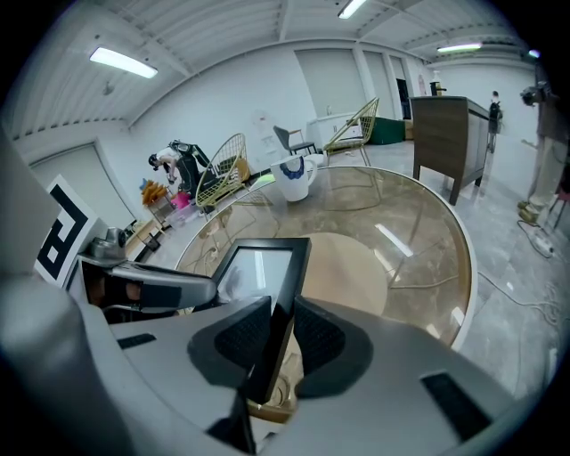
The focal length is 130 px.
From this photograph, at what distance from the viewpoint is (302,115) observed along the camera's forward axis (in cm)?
225.5

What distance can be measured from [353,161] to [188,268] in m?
2.302

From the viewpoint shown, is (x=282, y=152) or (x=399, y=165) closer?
(x=399, y=165)

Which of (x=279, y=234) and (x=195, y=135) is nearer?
(x=279, y=234)

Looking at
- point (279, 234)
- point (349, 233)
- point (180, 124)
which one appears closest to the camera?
point (349, 233)

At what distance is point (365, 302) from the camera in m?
0.301

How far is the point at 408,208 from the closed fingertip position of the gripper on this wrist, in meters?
0.363

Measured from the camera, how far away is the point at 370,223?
398 millimetres

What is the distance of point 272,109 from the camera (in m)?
2.122

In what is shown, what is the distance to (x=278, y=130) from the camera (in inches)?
62.57

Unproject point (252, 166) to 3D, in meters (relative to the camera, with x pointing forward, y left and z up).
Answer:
(2.755, 0.686, 1.465)

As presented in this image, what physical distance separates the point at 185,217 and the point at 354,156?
3104mm

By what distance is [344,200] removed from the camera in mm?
451

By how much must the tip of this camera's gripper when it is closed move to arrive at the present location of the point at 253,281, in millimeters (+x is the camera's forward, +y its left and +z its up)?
(24, 24, 2)

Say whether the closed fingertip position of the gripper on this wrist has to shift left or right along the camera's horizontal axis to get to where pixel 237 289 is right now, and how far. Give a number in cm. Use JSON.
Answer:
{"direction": "left", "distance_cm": 4.2}

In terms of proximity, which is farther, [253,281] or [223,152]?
[223,152]

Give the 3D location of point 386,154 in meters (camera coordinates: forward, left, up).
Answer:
(1.708, -1.705, 1.284)

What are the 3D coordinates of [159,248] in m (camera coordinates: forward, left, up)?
(1.722, 2.011, -0.270)

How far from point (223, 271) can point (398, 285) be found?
44.9cm

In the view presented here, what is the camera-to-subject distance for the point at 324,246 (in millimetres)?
501

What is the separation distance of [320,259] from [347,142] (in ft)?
2.280

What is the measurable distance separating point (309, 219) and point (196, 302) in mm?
503

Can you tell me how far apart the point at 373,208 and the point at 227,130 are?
3091mm

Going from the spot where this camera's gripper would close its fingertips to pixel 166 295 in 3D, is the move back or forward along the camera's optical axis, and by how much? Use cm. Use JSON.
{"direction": "back", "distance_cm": 2.6}

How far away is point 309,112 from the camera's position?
88.02 inches

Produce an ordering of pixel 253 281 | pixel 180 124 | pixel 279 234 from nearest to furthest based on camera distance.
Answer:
1. pixel 253 281
2. pixel 279 234
3. pixel 180 124

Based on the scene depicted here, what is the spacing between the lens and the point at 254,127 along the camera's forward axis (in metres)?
2.298
